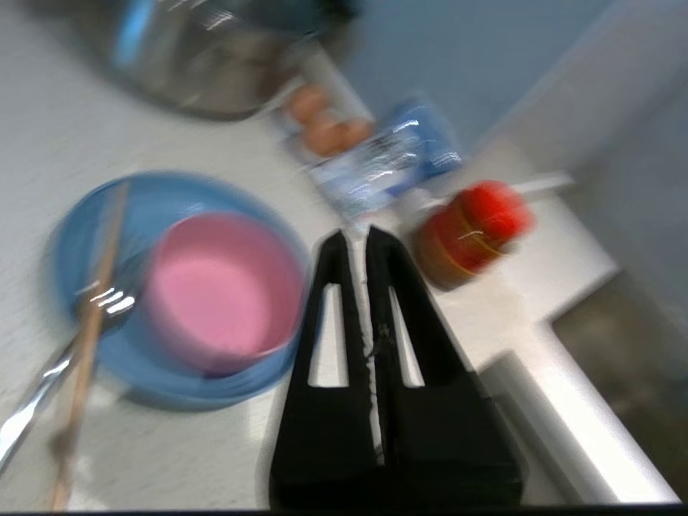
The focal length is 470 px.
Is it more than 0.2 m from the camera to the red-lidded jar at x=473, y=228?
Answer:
Yes
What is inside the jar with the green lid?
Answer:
The jar's lid is red, not green.
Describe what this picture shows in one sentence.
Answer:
A black gripper reaches over a pale counter with tableware, a metal pot, some food items and a jar, all slightly blurred.
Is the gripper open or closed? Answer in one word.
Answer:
Closed
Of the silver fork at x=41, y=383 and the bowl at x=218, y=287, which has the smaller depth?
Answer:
silver fork
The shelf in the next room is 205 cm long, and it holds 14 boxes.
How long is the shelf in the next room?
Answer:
205 cm
